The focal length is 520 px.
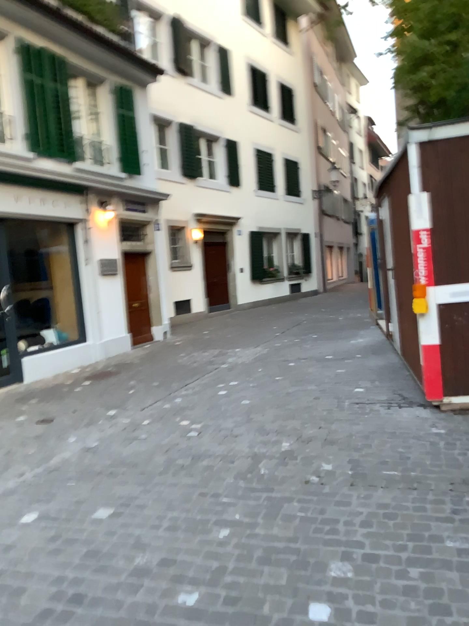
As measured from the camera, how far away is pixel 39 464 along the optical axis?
13.7ft

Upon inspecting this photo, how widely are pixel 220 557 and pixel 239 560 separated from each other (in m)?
0.10

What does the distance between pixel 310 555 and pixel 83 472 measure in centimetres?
207

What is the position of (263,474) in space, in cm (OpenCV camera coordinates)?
(20, 113, 349)

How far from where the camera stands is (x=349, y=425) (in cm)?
431

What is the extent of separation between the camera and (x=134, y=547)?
2.73 m

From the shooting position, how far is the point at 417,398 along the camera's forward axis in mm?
4832

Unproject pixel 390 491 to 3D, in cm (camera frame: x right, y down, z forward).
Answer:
(92, 109, 305)

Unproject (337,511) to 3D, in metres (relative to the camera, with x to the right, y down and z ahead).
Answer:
(0.58, 1.14, 2.88)

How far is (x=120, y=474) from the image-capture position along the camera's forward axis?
378cm

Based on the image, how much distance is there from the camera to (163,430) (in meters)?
4.72

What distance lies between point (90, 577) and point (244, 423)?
7.72 feet

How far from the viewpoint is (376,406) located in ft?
15.6

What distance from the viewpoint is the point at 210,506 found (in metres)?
3.12

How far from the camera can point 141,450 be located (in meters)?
4.25
